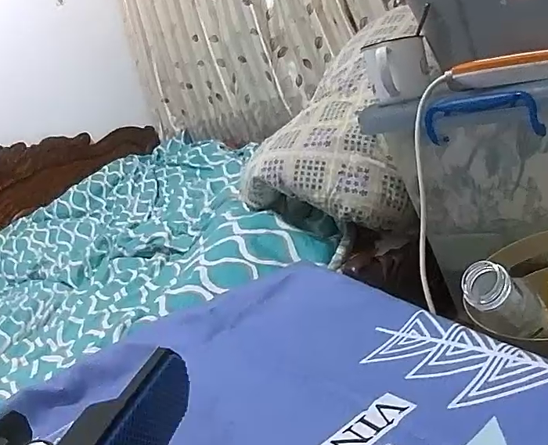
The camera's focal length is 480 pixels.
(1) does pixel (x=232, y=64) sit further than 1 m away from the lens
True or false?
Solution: True.
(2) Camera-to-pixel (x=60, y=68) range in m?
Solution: Roughly 2.31 m from the viewpoint.
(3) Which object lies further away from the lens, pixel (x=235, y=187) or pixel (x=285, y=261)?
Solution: Pixel (x=235, y=187) sits farther back.
